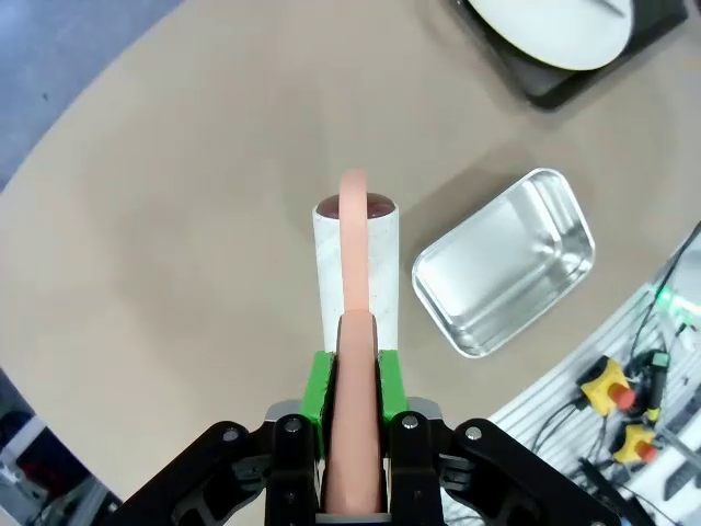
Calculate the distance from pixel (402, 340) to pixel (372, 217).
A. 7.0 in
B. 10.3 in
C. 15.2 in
B. 10.3 in
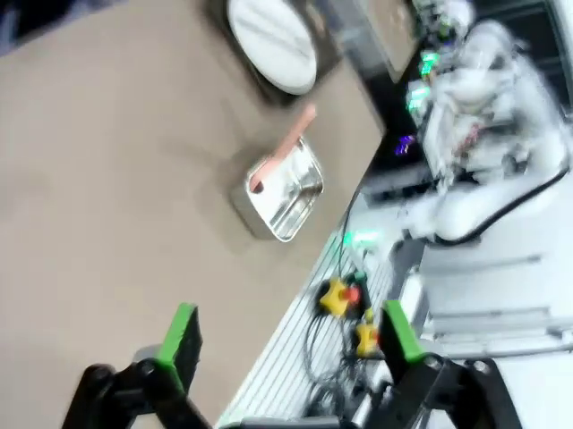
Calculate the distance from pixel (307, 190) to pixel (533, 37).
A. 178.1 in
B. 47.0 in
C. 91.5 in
A. 178.1 in
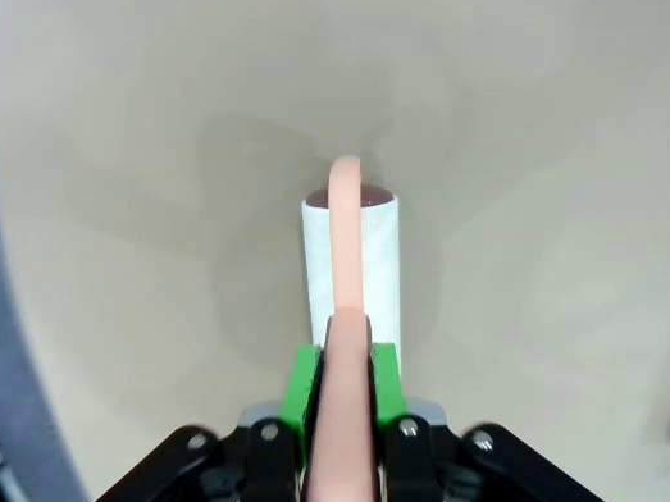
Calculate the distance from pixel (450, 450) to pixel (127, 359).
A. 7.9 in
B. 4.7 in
A. 7.9 in
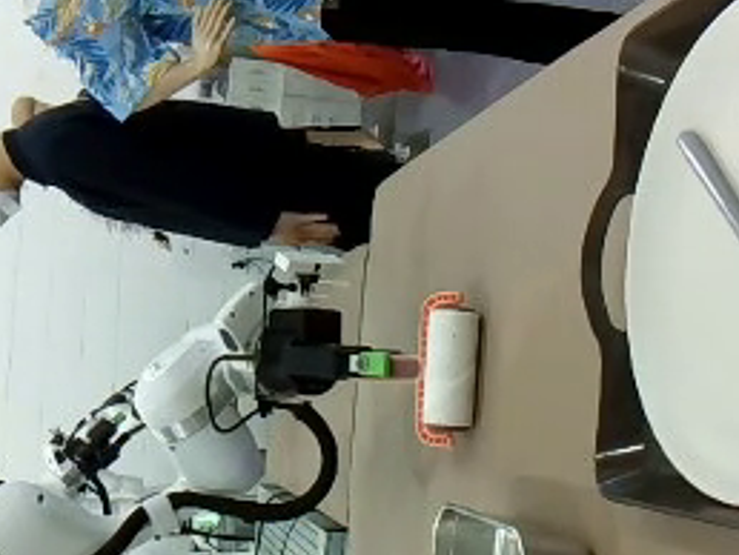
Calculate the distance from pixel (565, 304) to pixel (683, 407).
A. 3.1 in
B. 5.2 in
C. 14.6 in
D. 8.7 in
D. 8.7 in
